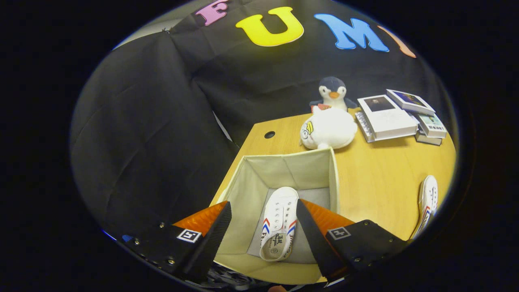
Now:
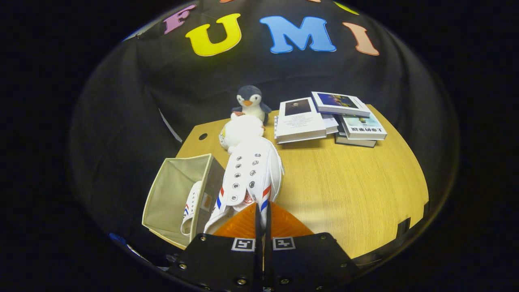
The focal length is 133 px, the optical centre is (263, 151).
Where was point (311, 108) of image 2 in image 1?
[393, 105]
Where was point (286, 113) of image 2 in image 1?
[372, 109]
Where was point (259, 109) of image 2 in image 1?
[343, 104]
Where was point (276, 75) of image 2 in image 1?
[345, 70]
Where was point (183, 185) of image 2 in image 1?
[259, 193]
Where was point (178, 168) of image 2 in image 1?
[259, 169]
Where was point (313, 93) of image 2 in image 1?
[388, 91]
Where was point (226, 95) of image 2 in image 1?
[291, 90]
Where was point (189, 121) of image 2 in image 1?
[246, 118]
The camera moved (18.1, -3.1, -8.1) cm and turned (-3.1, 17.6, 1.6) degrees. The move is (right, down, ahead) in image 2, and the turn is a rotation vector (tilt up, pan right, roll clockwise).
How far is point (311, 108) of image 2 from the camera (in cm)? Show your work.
Same point in image 1: (393, 105)
Lens distortion: too large to triangulate
Depth ~ 49.8 cm
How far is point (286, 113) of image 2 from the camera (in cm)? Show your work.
Same point in image 1: (372, 109)
Lens distortion: too large to triangulate
Depth ~ 53.2 cm
